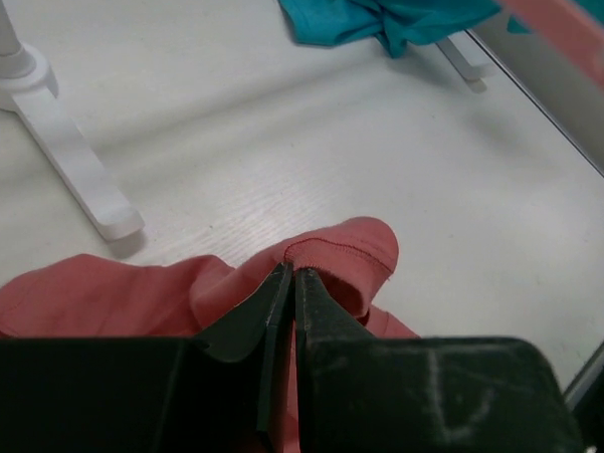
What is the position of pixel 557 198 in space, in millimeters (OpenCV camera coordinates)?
(317, -35, 479)

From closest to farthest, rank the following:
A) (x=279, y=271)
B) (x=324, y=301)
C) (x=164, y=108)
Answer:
(x=324, y=301) → (x=279, y=271) → (x=164, y=108)

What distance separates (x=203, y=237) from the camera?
1.124 feet

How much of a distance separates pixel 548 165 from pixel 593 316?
0.197 meters

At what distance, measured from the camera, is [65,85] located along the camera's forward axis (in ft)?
1.220

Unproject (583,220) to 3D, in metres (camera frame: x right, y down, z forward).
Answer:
(0.348, -0.007, 0.475)

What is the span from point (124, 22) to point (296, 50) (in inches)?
7.54

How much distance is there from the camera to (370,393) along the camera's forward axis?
0.031 meters

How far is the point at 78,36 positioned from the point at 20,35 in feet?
0.162

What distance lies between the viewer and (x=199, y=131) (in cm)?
38.8

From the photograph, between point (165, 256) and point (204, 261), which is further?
point (165, 256)

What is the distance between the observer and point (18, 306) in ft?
0.830

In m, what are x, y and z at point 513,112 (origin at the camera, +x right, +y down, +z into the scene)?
(0.288, -0.155, 0.528)

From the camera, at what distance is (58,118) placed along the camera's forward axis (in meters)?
0.333

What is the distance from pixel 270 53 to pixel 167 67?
0.393ft

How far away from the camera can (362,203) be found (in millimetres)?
400

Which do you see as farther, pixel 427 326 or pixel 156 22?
pixel 156 22

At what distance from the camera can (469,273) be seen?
397 mm

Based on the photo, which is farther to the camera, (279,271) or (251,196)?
(251,196)

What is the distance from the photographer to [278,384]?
96 millimetres

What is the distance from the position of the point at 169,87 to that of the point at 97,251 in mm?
185

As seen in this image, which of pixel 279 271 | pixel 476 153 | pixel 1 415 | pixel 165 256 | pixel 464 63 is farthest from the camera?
pixel 464 63

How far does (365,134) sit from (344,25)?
0.154 metres
